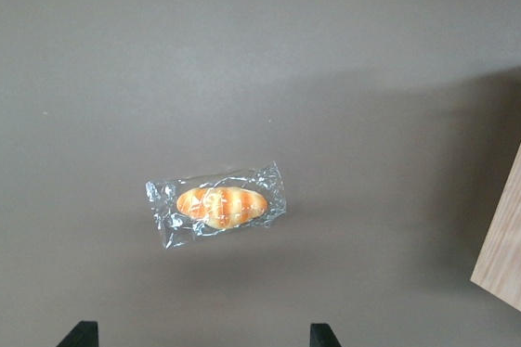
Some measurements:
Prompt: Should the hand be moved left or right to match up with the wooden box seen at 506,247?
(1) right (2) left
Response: (1)

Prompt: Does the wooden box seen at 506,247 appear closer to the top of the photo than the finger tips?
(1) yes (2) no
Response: (1)

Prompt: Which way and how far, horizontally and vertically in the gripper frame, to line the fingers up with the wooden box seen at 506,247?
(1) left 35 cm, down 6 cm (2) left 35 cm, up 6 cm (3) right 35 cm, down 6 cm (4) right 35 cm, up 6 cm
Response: (3)

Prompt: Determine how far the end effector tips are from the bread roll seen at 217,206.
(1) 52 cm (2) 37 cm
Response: (2)

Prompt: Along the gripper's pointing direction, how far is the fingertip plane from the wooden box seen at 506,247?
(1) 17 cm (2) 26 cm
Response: (2)

